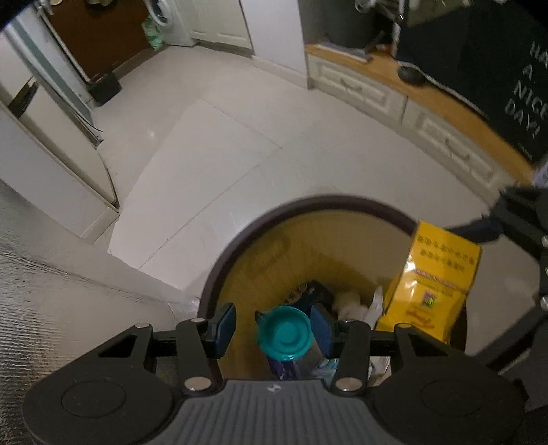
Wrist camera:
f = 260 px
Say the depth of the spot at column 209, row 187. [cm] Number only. 93.7
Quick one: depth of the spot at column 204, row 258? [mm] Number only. 833
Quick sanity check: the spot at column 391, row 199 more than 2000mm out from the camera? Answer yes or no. no
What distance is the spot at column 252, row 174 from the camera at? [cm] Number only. 92.7
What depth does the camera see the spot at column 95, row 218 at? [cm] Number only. 89.3
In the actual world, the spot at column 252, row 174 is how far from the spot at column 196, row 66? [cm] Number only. 120.6
